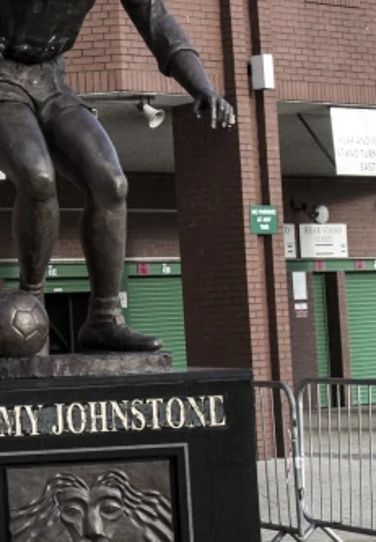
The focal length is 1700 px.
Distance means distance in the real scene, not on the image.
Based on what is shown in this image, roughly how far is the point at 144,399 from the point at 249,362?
12.9 metres

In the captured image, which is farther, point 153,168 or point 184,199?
point 153,168

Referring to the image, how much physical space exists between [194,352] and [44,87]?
41.7ft

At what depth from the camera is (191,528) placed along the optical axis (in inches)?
215

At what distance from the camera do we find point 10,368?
5.72m

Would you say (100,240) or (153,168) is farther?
(153,168)

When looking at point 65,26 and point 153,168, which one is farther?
point 153,168

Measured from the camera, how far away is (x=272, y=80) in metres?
18.5

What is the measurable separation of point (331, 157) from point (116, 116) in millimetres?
5360

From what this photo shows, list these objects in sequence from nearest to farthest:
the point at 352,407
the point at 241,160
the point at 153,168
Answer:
the point at 352,407 < the point at 241,160 < the point at 153,168

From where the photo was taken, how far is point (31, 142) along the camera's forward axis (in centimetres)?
613

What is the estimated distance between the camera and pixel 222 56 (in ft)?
60.7

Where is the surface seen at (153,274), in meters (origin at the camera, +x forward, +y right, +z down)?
(25.28, -0.50, 0.05)

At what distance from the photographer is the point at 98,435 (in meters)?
5.50

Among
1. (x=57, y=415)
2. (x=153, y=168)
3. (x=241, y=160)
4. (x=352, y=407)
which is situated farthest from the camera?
(x=153, y=168)

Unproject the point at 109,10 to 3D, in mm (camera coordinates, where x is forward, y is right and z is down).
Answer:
(17369, -791, -2644)

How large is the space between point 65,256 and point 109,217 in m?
17.5

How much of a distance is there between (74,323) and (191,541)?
62.7 ft

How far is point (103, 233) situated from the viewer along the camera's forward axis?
6.32 meters

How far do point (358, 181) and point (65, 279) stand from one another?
5.83 metres

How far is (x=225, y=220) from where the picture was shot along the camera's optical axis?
18556mm

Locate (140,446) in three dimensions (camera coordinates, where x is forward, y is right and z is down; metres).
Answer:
(5.51, -0.15, 0.57)

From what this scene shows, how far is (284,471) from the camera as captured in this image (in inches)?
463
